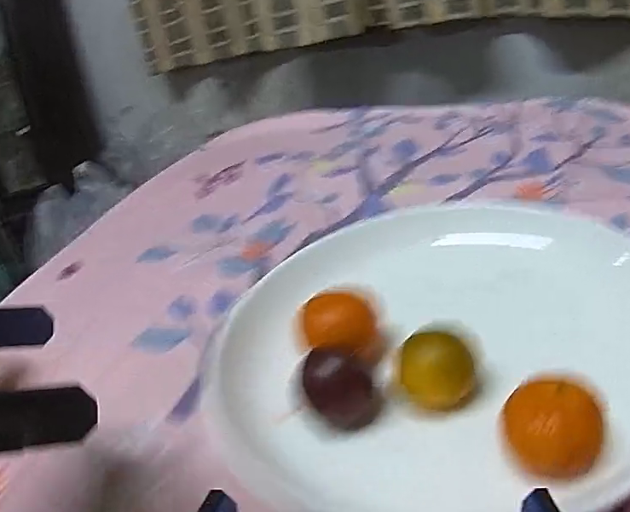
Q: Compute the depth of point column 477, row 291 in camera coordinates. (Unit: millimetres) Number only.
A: 304
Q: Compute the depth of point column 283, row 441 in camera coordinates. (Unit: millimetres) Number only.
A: 239
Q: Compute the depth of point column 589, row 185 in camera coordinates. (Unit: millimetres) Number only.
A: 391
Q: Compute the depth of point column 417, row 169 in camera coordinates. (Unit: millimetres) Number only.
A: 477
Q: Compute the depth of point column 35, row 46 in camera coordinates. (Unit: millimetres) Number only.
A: 1337
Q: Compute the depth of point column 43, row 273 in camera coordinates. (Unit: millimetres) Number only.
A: 522
